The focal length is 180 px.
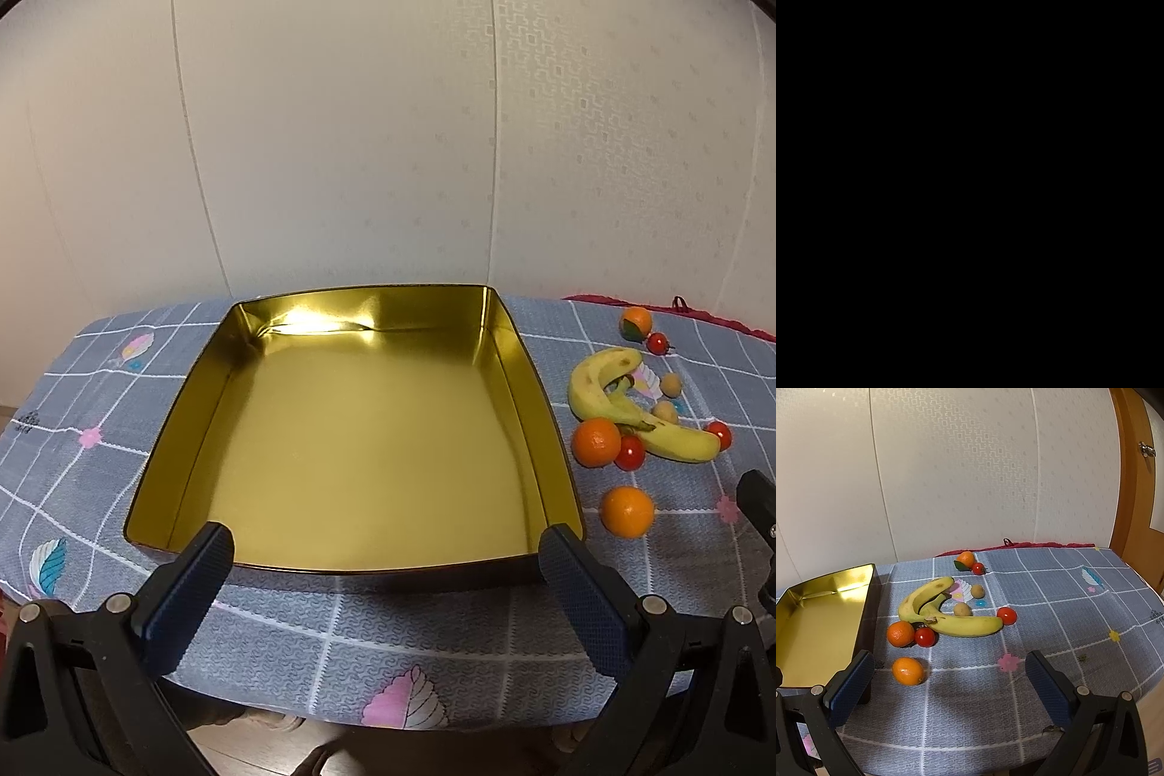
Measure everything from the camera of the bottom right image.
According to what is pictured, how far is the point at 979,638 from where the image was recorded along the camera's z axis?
0.26m

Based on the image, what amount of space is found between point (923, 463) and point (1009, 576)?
32.9 cm

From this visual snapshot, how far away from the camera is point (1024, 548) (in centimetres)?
49.5

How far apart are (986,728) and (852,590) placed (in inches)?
15.07

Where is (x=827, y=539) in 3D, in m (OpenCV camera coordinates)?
(-0.403, -0.134, 0.404)

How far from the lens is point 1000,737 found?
0.470 feet

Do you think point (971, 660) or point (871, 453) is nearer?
point (971, 660)

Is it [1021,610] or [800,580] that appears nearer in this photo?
[1021,610]

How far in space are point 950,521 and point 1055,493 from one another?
31.4cm

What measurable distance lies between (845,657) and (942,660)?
0.511 ft

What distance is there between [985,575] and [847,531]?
385mm

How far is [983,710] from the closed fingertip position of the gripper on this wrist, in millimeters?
114

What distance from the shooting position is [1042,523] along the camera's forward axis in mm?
492

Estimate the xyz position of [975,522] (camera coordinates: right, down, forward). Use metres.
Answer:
(0.017, -0.155, 0.467)

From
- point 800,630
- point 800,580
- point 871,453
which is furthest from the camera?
point 800,580

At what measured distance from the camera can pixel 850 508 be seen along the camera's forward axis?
1.238ft

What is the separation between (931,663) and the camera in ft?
0.74

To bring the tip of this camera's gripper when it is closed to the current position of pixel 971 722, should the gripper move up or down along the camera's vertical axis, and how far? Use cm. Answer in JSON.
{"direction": "down", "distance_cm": 10.7}

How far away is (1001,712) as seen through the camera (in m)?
0.17

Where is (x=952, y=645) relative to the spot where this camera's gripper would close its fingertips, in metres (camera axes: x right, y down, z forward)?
(-0.010, 0.044, 0.125)

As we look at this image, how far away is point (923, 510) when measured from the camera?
1.394ft

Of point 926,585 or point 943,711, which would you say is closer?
point 943,711

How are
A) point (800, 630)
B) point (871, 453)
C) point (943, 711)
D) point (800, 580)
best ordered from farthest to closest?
point (800, 580) > point (871, 453) > point (800, 630) > point (943, 711)

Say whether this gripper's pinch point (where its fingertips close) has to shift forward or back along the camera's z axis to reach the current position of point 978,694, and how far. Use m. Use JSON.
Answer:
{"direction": "forward", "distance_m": 0.064}

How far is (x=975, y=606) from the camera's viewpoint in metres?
0.32

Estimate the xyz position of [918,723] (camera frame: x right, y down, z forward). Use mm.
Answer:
(-53, 158, 155)

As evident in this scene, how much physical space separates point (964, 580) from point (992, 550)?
141 mm
